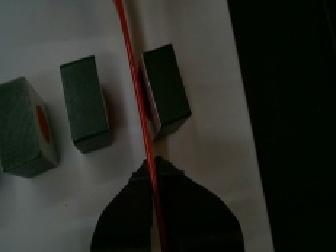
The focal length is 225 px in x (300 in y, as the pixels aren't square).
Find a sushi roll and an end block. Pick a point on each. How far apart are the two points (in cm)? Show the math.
Sushi roll: pixel (89, 105), depth ≈ 11.9 cm
End block: pixel (169, 86), depth ≈ 12.1 cm
Offset in the image plane ≈ 4.3 cm
Depth offset = 12.1 - 11.9 = 0.2 cm
Distance = √(offset in the image plane² + depth offset²) = √(4.3² + 0.2²) = 4.3 cm
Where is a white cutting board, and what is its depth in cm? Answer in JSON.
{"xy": [51, 13], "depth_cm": 16.7}
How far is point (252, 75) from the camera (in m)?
0.173
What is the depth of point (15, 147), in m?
0.112
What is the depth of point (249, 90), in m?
0.170
